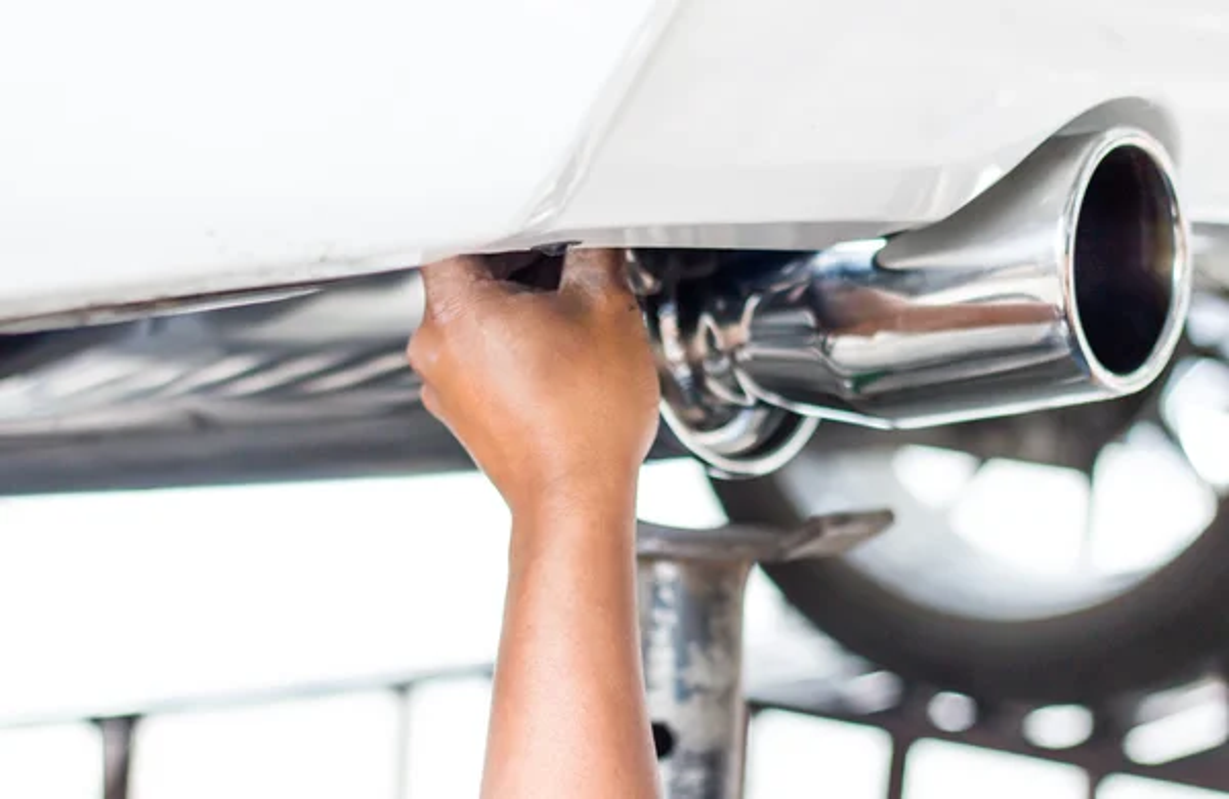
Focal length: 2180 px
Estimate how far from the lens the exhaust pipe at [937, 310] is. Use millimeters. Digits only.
864

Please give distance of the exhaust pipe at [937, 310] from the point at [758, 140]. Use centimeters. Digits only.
15.7

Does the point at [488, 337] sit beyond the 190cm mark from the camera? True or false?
false

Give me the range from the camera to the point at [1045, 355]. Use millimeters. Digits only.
840

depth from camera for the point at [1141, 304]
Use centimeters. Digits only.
88.5

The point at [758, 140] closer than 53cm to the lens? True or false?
false

